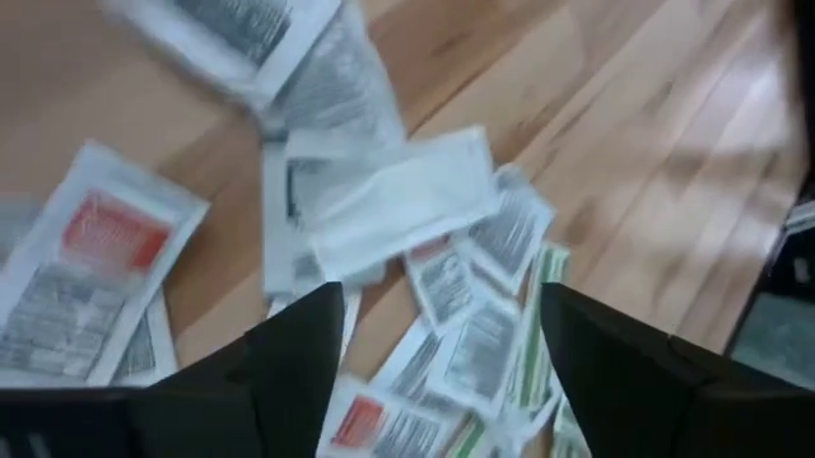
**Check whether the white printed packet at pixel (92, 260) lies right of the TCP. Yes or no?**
No.

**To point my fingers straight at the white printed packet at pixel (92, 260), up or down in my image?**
Up.

